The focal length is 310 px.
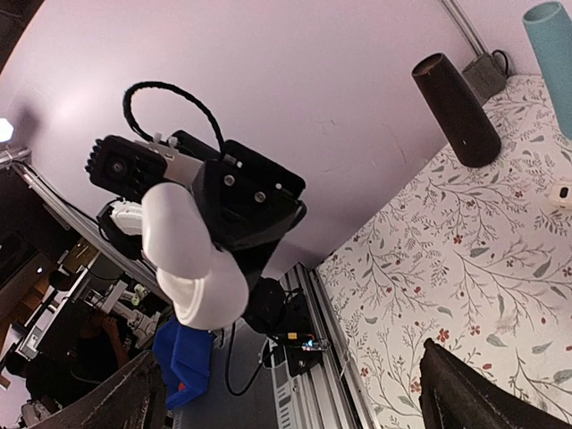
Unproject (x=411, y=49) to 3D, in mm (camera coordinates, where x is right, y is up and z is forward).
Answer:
(292, 384, 606)

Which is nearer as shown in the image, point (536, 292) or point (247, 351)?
point (536, 292)

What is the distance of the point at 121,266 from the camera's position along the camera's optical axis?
68.0 centimetres

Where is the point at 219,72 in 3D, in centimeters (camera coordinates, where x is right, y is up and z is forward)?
(-14.2, 29.3, 58.3)

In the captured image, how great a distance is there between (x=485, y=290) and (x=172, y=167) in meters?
0.395

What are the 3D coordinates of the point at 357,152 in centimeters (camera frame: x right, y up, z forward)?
(16.1, 14.0, 68.2)

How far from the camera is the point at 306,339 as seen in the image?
1.687 feet

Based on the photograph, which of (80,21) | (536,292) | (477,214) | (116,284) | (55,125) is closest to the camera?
(536,292)

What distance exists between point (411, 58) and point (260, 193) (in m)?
0.637

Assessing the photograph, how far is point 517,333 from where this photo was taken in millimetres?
265

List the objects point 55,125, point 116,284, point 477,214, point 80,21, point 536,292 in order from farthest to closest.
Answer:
point 116,284 > point 55,125 > point 80,21 > point 477,214 > point 536,292

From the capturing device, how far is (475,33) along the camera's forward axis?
57.1 centimetres

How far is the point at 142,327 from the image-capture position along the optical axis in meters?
1.205

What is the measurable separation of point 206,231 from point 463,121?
1.634 feet

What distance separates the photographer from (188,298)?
93mm

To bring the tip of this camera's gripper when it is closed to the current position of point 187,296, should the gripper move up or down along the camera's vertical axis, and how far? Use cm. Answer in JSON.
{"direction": "up", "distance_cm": 2.5}

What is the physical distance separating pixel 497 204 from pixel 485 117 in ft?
0.538

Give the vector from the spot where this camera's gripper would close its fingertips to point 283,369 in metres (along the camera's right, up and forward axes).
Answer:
(-0.008, -0.242, 0.430)

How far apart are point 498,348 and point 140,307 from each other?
1.368 metres

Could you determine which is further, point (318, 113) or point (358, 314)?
point (318, 113)

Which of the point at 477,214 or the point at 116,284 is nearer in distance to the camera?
the point at 477,214

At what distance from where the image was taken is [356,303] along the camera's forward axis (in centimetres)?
51.9

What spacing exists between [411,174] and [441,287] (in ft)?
1.266

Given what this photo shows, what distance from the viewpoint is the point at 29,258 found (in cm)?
397.2

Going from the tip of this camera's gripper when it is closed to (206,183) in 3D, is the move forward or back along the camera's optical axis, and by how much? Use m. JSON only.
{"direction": "forward", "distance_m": 0.067}

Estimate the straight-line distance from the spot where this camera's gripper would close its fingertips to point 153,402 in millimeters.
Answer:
50

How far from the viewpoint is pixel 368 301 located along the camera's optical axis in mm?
500
